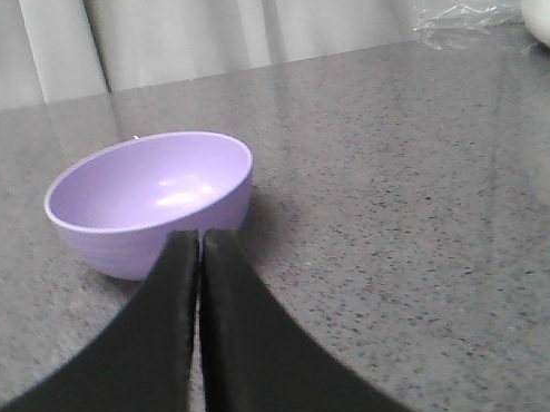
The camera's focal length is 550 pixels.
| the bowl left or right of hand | left |
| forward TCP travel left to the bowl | 243 mm |
